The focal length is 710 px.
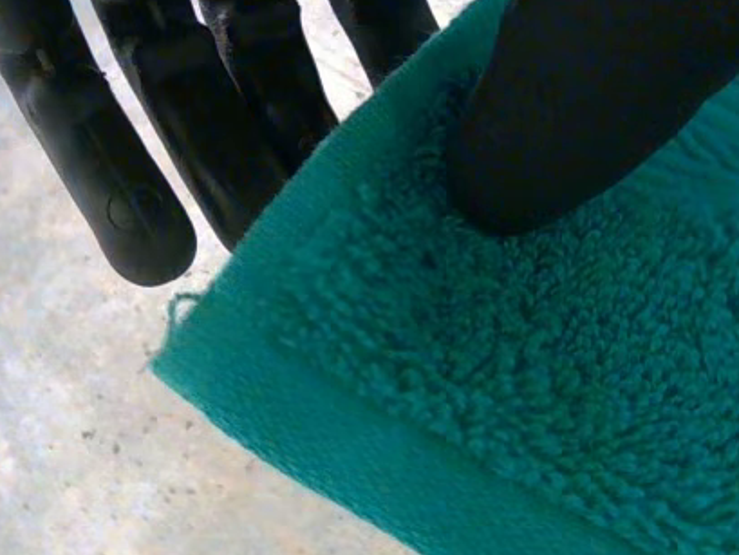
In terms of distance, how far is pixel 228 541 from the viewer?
52.0 cm

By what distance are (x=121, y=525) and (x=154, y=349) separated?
6.03 inches

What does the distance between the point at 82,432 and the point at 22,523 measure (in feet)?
0.283

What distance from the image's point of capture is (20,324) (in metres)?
0.698

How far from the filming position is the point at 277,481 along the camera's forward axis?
0.534 meters

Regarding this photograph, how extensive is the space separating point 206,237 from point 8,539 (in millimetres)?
315

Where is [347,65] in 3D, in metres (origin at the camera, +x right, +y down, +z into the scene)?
(-0.023, -0.219, 0.731)

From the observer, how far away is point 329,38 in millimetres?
759

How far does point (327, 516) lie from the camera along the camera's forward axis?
50.8 cm

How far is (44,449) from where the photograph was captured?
613 millimetres

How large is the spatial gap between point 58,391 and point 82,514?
0.125 metres

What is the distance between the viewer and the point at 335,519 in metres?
0.506

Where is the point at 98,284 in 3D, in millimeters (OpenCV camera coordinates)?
(-270, 7, 693)

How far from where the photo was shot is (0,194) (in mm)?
816

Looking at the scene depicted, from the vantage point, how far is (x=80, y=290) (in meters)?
0.697

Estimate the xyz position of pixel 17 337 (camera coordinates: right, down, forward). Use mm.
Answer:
(-353, 60, 691)

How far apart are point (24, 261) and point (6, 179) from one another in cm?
14.3
